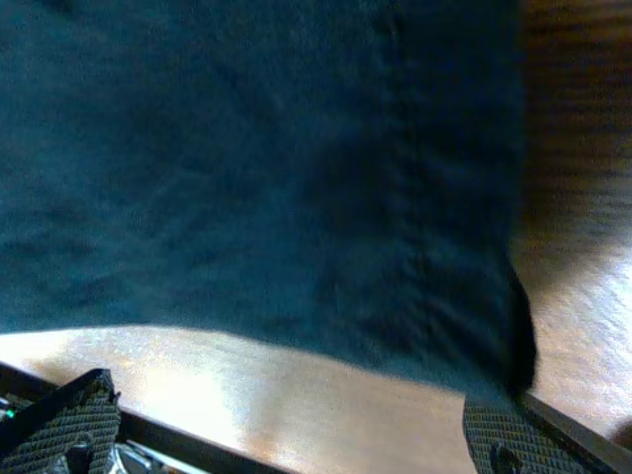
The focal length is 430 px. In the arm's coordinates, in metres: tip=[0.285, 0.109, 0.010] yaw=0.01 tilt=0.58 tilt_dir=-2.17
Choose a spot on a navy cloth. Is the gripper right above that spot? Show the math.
Navy cloth: pixel (217, 165)
Going straight down, the gripper lands at: (316, 324)
Gap right in the picture ≈ -0.023 m
Gap up in the picture ≈ 0.043 m
Picture right, in the arm's axes = (cos(yaw), sin(yaw)) = (cos(0.01), sin(0.01)) = (1.000, 0.010)
Picture up, in the arm's axes = (-sin(yaw), cos(yaw)) = (-0.010, 1.000)
Move = gap right * picture right + gap up * picture up = -0.023 * (1.000, 0.010) + 0.043 * (-0.010, 1.000) = (-0.023, 0.043) m
New position = tip + move = (0.285, 0.109) + (-0.023, 0.043) = (0.262, 0.152) m
Length of the move = sqrt((-0.023)^2 + 0.043^2) = 0.049 m
Lined up (within 0.02 m)? 0.049 >= 0.02, so no
